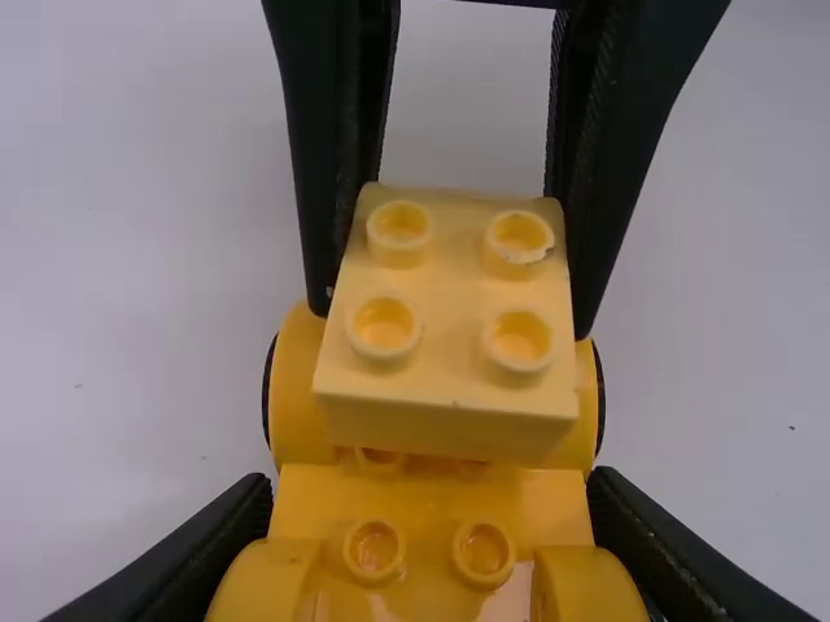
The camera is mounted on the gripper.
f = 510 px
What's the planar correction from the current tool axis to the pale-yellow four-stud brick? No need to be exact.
0 centimeters to the right and 4 centimeters up.
